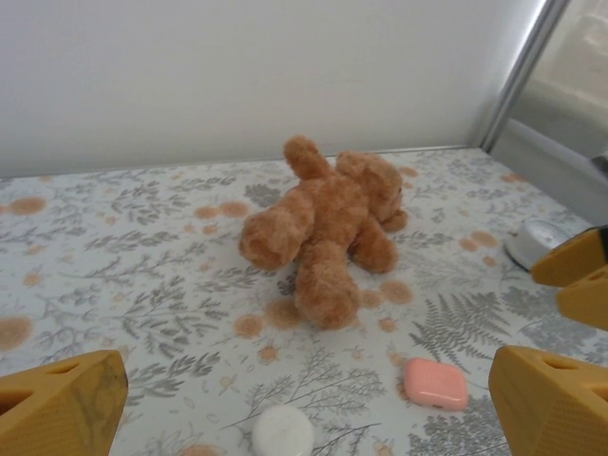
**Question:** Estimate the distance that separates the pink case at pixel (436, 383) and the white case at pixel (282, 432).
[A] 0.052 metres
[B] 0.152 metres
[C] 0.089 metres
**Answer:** B

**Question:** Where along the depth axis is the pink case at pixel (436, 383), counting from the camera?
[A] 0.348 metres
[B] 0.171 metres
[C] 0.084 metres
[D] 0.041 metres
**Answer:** A

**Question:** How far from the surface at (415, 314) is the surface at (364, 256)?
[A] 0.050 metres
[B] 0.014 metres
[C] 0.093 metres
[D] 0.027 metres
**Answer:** C

